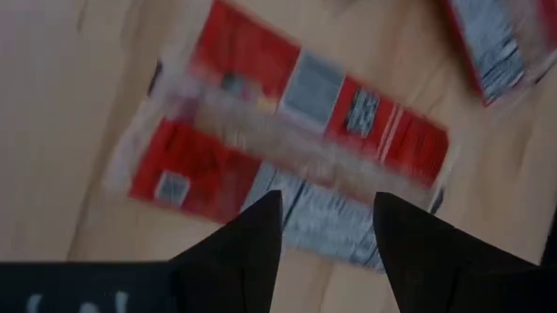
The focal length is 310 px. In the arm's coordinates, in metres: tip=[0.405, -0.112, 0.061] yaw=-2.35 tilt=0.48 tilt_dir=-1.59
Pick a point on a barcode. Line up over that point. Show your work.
Barcode: pixel (170, 192)
Spot straight below the gripper: (282, 185)
Gap right in the image: about -0.057 m
Gap up in the image: about -0.001 m
Image right, in the arm's axes = (cos(yaw), sin(yaw)) = (cos(-2.35), sin(-2.35)) = (-0.703, -0.711)
Image up, in the arm's axes = (-sin(yaw), cos(yaw)) = (0.711, -0.703)
Move = gap right * image right + gap up * image up = -0.057 * (-0.703, -0.711) + (-0.001) * (0.711, -0.703) = (0.039, 0.041) m
Goal = tip + move = (0.405, -0.112) + (0.039, 0.041) = (0.444, -0.071) m
Distance to move = sqrt(0.039^2 + 0.041^2) = 0.057 m
Lined up already (within 0.02 m)? 0.057 >= 0.02, so no
